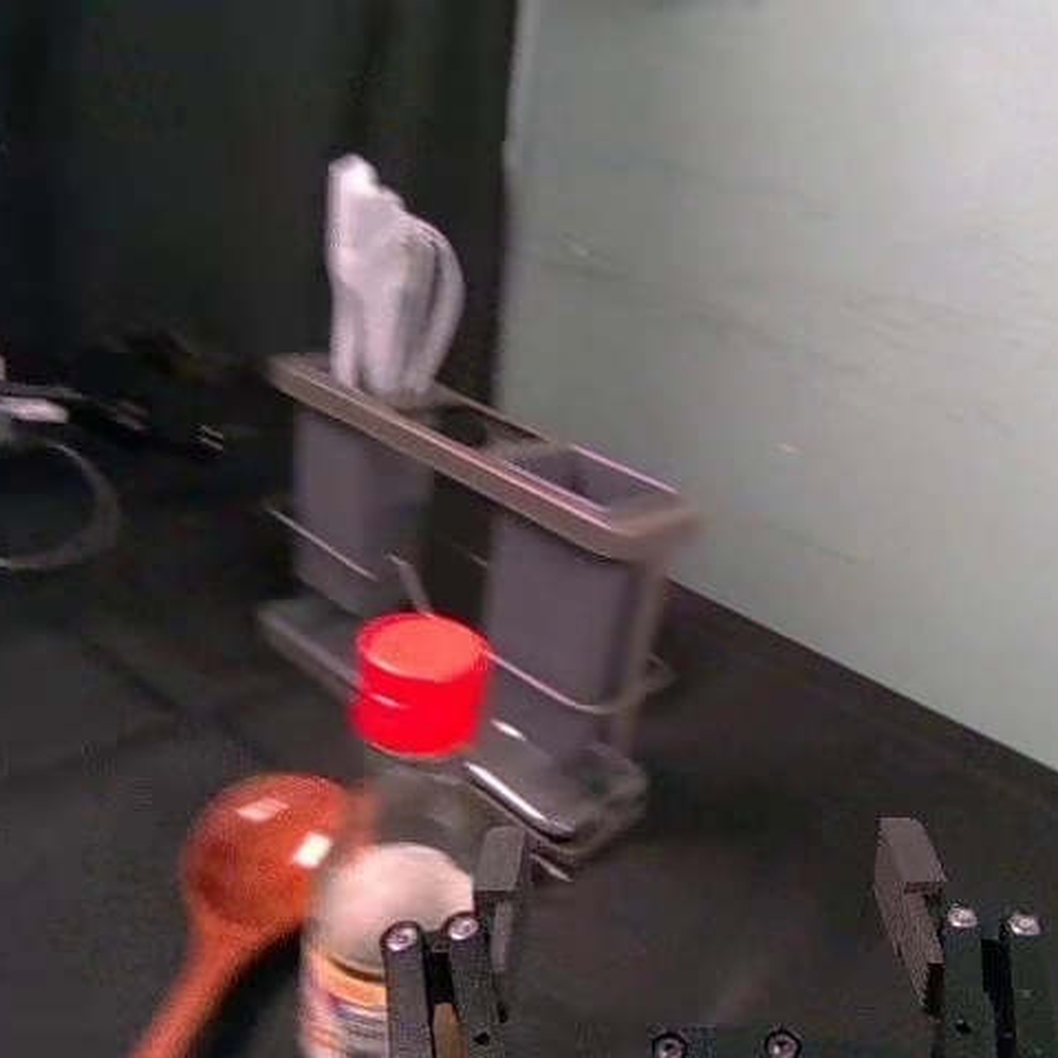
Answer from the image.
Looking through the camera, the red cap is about 0.20 m away.
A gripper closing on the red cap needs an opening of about 0.03 m.
